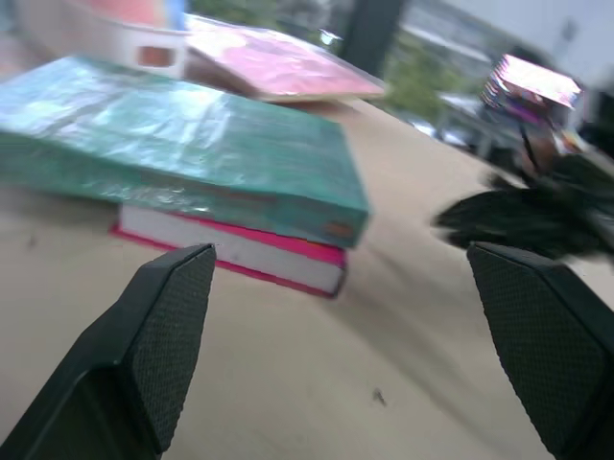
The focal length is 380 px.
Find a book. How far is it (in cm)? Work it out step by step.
Pixel: (310, 267)
Edges: (117, 224), (344, 275)
Span in pixels = √((344 - 117)² + (275 - 224)²) = 233 px
Real span ≈ 14.5 cm
Distance from the camera = focal length · real span / span in pixels = 380 · 14.5 / 233 = 23.6 cm
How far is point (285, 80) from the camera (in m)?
0.443
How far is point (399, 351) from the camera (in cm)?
22.3
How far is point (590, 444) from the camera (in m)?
0.062
